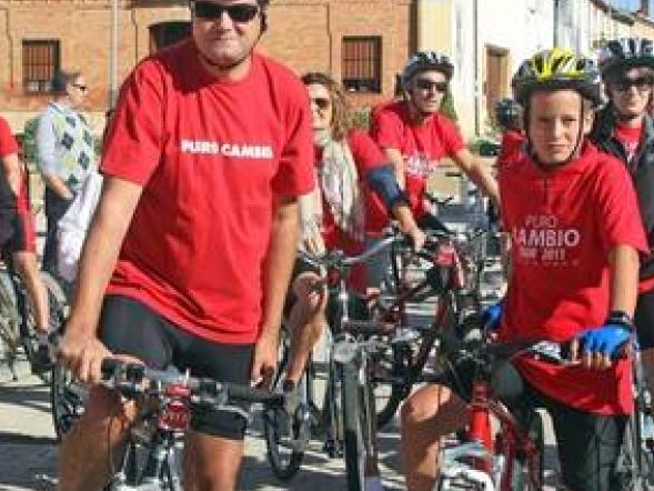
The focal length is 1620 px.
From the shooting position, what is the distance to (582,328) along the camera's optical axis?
4961mm

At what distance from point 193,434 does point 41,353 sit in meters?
0.51

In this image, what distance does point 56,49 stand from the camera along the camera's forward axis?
4650 cm

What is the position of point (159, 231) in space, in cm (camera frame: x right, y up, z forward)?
(-49, 4, 467)

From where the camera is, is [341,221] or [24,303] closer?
[341,221]

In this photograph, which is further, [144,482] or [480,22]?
[480,22]

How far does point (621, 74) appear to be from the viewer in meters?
7.04

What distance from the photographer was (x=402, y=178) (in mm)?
8396

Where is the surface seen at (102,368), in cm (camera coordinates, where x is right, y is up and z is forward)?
(-57, -31, 407)

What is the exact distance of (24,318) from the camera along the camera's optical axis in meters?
10.5

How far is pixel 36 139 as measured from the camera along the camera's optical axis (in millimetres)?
11139

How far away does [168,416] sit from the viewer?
4179 mm

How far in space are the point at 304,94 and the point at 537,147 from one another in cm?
72

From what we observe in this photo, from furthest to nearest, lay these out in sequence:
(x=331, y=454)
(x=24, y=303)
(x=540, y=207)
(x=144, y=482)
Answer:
(x=24, y=303)
(x=331, y=454)
(x=540, y=207)
(x=144, y=482)

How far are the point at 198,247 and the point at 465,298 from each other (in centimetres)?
381

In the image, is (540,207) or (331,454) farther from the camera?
(331,454)

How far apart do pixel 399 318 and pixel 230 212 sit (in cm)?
392

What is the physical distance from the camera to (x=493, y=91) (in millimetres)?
56260

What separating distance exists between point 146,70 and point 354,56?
4169cm

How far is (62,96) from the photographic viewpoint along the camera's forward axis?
11153mm

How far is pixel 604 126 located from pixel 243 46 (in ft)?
9.14

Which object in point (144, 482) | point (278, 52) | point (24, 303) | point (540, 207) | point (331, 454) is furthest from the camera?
point (278, 52)

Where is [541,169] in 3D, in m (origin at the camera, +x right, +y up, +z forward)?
(0.65, 0.23, 4.96)
